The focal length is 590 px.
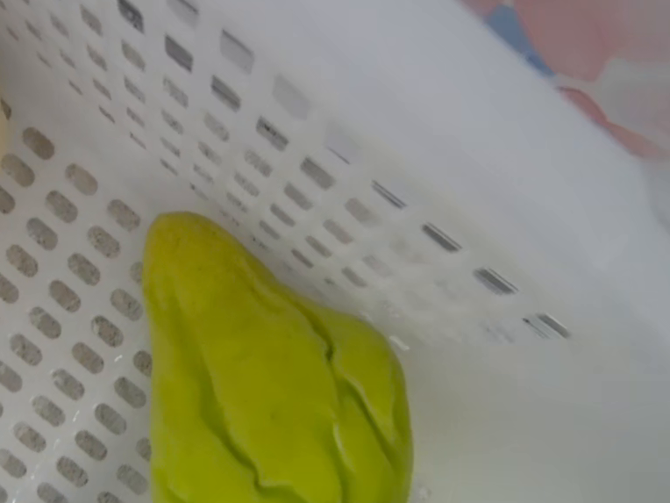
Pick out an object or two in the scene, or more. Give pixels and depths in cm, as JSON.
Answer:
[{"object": "green pear", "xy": [272, 413], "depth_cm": 12.3}]

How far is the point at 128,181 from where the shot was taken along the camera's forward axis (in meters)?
0.17

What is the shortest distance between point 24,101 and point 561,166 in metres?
0.15

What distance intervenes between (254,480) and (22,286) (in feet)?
0.33

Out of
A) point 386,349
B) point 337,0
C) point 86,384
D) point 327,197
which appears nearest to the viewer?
point 337,0

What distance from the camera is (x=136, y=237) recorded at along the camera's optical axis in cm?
17.5

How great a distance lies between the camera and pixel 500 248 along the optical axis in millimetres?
96

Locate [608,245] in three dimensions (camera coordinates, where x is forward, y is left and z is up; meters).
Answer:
(0.088, -0.037, 0.001)

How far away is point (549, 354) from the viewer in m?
0.11

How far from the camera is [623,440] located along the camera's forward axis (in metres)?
0.11

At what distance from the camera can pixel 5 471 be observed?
16.8 cm

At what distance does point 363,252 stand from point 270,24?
52mm

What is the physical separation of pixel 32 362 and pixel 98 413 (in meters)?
0.03

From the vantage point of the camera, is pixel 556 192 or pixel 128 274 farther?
pixel 128 274

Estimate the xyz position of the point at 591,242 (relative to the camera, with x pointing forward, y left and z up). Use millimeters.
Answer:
(88, -35, 1)

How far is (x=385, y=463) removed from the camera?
0.13 m

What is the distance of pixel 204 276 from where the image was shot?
14.3 centimetres

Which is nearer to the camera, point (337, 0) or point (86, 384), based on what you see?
point (337, 0)
